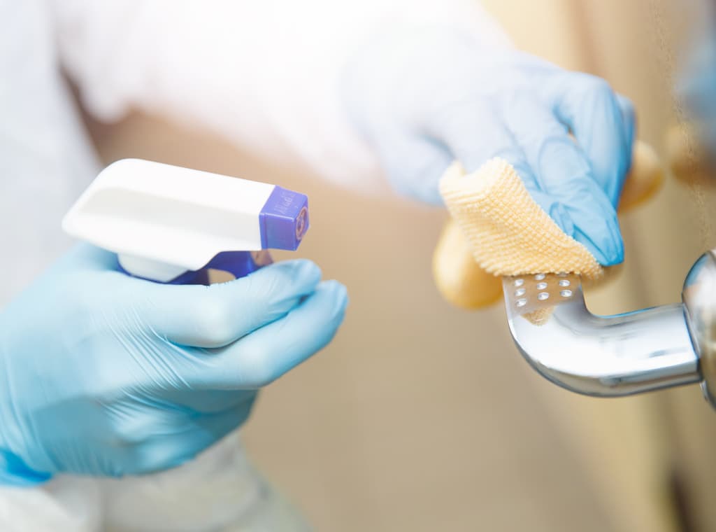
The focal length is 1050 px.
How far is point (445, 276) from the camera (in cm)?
50.8
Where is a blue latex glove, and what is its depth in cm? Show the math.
Location: (493, 121)
Endpoints: (347, 67), (624, 177)
Apparent size = √((624 − 347)² + (177 − 67)²) = 298 px
Real size ≈ 14.8 cm
Depth = focal length × real size / apparent size = 1050 × 14.8 / 298 = 52.1 cm
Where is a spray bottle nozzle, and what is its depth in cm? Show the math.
Location: (184, 219)
Endpoints: (66, 215), (307, 226)
Apparent size = √((307 − 66)² + (226 − 215)²) = 241 px
Real size ≈ 10.2 cm
Depth = focal length × real size / apparent size = 1050 × 10.2 / 241 = 44.4 cm
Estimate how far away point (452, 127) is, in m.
0.527
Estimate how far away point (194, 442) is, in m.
0.536
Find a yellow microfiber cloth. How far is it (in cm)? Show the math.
Location: (512, 231)
Endpoints: (433, 259), (661, 179)
Apparent size = √((661 − 433)² + (259 − 179)²) = 242 px
Real size ≈ 10.1 cm
Depth = focal length × real size / apparent size = 1050 × 10.1 / 242 = 43.8 cm
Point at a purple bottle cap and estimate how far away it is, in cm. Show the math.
Location: (284, 219)
Endpoints: (276, 248), (291, 190)
Apparent size = √((291 − 276)² + (248 − 190)²) = 60 px
Real size ≈ 2.5 cm
Depth = focal length × real size / apparent size = 1050 × 2.5 / 60 = 43.8 cm
